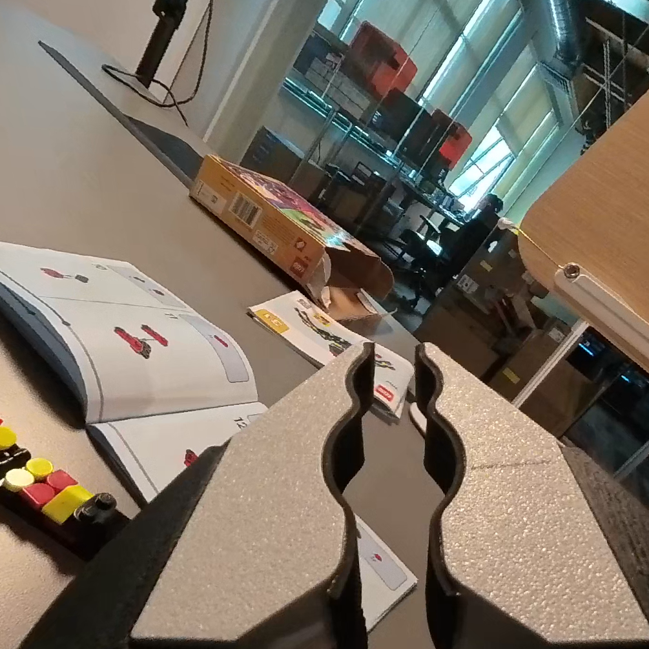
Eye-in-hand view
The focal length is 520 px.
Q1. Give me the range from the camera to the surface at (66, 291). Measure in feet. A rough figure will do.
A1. 1 foot

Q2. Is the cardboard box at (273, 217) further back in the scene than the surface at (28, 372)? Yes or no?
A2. yes

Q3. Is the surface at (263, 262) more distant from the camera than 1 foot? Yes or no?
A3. yes

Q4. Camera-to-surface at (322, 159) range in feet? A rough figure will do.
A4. 15 feet

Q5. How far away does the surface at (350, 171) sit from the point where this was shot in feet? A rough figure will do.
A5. 16 feet

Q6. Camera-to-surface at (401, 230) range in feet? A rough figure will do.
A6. 16 feet

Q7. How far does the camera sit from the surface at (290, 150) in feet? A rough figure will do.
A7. 13 feet

